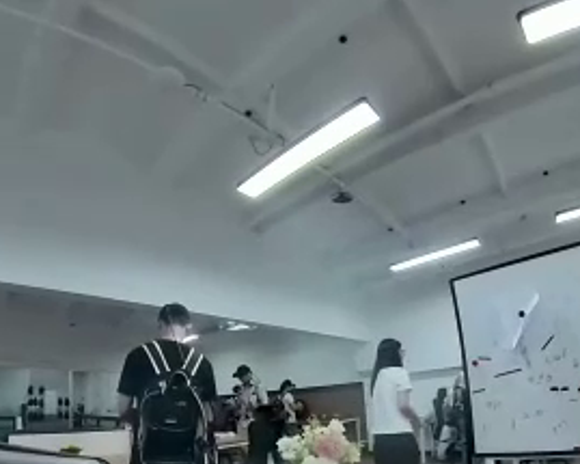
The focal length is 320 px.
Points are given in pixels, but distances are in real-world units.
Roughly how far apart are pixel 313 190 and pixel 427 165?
1269mm

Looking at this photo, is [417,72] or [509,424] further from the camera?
[417,72]

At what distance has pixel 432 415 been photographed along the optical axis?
414.8cm

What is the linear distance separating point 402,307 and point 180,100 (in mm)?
4300

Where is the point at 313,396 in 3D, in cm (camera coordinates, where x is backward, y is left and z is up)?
(-474.3, -38.9, -260.5)

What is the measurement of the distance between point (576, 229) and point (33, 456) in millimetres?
5225

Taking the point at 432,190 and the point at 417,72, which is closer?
the point at 417,72

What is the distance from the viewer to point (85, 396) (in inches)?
196.57

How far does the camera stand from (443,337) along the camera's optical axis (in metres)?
4.50

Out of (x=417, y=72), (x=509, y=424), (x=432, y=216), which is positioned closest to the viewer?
(x=509, y=424)

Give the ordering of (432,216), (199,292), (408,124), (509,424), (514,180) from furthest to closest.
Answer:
(432,216), (514,180), (199,292), (408,124), (509,424)

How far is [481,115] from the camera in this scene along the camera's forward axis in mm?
2696

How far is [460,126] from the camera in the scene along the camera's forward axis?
281.3cm

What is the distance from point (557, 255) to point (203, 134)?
9.526 ft

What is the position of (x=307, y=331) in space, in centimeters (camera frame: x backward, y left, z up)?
(-411.8, -22.7, -128.4)

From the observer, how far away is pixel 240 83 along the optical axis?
107.73 inches

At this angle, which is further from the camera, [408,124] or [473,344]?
[408,124]

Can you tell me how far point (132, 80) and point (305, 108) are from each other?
1445 millimetres

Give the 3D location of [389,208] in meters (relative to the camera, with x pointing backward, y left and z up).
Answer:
(-4.169, -1.250, 0.334)

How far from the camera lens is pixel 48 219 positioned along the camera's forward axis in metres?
2.56

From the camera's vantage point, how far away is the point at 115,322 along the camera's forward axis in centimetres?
573.1

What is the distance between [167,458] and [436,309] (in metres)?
4.62

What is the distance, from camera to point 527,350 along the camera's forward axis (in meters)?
1.17
